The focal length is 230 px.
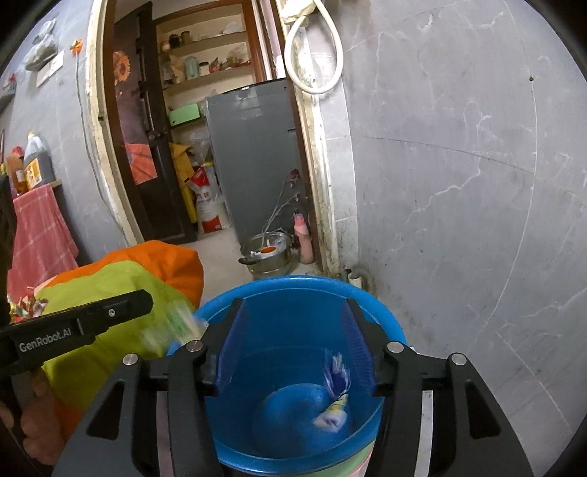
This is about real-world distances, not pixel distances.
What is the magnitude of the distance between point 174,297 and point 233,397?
192 mm

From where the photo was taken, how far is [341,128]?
0.663m

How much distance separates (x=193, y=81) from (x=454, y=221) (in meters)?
2.040

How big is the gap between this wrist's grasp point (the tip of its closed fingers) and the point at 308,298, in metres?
0.201

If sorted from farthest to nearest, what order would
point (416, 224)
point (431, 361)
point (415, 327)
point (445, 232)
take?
point (415, 327), point (416, 224), point (445, 232), point (431, 361)

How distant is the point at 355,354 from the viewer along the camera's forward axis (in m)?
0.088

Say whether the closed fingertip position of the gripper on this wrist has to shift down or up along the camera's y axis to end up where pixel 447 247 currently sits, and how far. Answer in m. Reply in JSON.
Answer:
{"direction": "up", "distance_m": 0.030}

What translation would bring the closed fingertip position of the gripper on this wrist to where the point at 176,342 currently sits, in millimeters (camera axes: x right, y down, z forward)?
(-142, 82, 102)

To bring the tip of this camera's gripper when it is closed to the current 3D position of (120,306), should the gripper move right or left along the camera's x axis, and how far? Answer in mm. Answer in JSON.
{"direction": "left", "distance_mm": 112}

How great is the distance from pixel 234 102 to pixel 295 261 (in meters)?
0.803

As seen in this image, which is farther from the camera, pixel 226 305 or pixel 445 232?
pixel 445 232

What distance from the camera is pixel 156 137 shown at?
3.797ft

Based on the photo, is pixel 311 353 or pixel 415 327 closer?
pixel 311 353

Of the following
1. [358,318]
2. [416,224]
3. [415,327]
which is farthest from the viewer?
[415,327]

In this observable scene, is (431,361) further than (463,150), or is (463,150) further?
(463,150)

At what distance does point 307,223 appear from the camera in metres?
1.005

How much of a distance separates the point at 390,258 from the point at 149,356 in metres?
0.672

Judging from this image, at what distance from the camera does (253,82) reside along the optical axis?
62.55 inches

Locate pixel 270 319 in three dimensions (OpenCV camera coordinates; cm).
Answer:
(-3.2, 11.8, 34.2)

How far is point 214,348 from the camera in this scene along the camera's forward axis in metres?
0.077

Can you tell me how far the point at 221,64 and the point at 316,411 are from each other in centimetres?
222.7

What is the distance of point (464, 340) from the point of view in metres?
0.370

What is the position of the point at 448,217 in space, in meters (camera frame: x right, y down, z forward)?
(0.324, -0.057, 0.380)

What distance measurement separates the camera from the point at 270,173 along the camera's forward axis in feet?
3.459

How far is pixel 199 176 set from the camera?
1455 millimetres

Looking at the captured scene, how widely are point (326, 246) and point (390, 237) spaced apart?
29.3cm

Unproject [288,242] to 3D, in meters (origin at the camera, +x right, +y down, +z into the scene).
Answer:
(-0.011, -0.011, 1.025)
